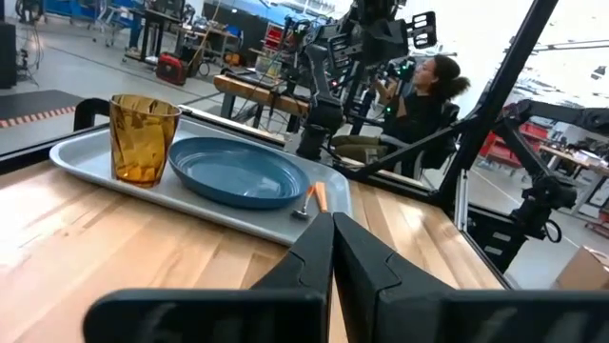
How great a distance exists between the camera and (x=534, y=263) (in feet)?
8.95

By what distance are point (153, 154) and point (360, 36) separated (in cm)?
39.7

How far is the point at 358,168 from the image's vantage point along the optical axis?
784mm

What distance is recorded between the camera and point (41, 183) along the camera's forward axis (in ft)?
1.26

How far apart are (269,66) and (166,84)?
304.6cm

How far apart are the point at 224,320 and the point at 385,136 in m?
2.13

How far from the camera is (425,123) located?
2.04m

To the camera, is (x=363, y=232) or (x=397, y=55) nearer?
(x=363, y=232)

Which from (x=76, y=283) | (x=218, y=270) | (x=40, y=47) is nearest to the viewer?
(x=76, y=283)

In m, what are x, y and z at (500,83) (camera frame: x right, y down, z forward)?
(0.427, -0.199, 0.671)

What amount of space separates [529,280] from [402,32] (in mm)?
2700

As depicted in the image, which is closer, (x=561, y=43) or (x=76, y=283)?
(x=76, y=283)

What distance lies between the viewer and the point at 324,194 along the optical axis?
609 mm

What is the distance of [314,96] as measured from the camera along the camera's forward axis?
73.4cm

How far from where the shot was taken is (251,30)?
195.17 inches

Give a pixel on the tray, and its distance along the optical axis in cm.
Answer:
(88,154), 46.8 cm

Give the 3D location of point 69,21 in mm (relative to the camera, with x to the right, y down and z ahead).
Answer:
(-4042, -2603, 5206)

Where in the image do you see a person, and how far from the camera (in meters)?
(418, 90), 2.041 meters

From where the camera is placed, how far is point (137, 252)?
0.33 meters
